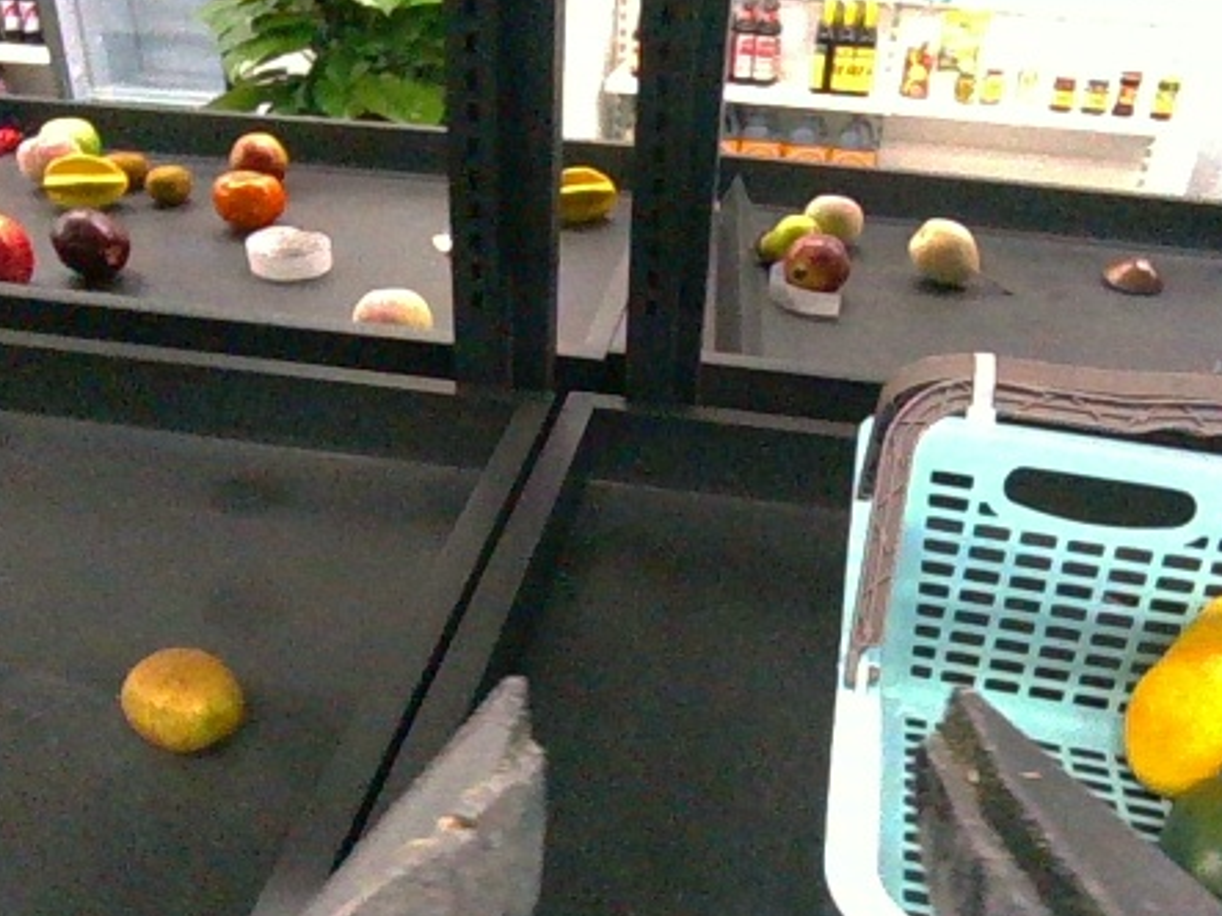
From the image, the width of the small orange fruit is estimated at 0.07 m.
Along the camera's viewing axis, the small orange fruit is 0.66 m out.
